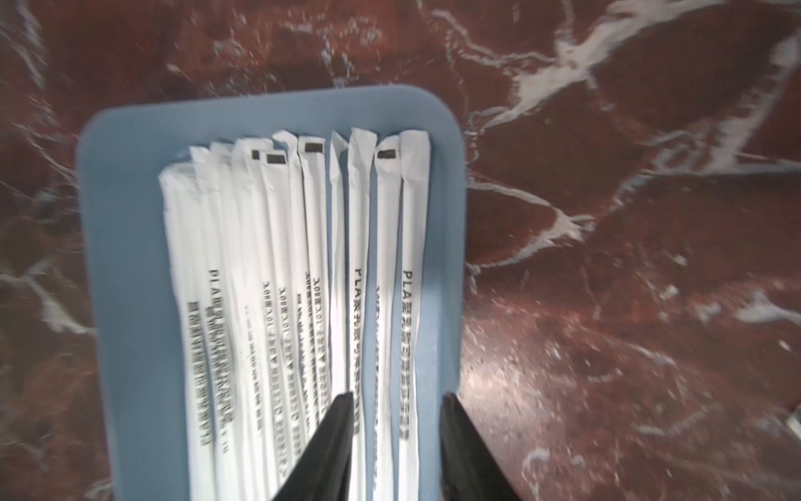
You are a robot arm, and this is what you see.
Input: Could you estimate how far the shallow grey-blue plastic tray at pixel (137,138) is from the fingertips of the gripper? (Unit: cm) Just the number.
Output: 19.2
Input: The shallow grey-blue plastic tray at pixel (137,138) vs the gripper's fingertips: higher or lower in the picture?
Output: higher
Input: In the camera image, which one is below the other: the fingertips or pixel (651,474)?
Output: pixel (651,474)
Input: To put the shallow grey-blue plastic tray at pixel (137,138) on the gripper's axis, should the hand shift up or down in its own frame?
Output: up
